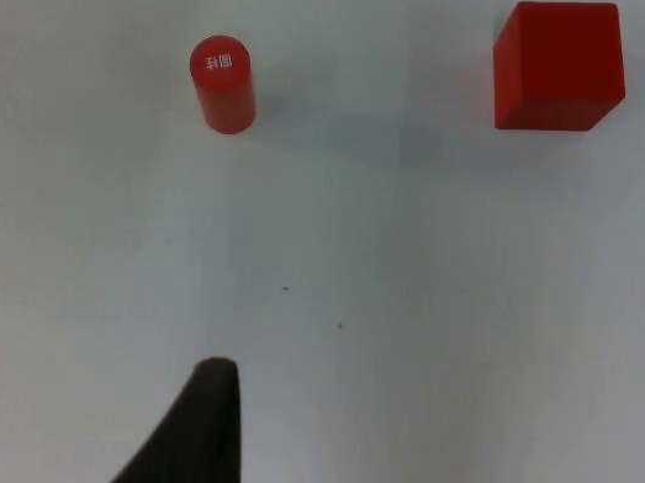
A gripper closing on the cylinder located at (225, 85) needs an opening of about 0.03 m.
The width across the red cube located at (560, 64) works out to 0.07 m.
